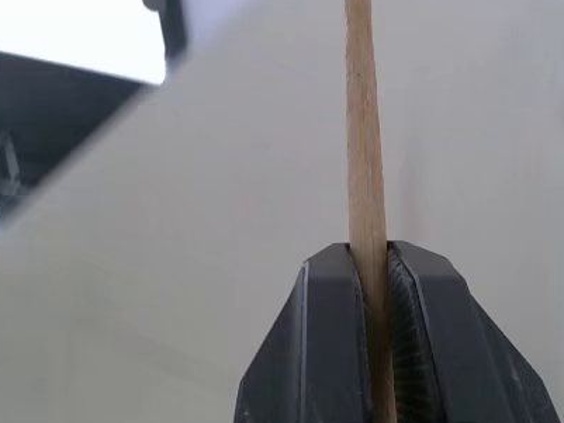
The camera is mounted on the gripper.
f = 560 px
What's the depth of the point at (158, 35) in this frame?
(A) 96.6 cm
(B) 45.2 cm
A
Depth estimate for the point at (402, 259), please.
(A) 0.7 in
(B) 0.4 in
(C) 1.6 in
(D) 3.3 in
D
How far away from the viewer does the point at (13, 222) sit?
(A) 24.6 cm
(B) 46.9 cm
A
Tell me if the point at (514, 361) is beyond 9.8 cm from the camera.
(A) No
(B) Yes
A
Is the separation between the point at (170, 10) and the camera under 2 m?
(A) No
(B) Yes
B
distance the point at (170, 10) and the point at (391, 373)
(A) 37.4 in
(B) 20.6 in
A
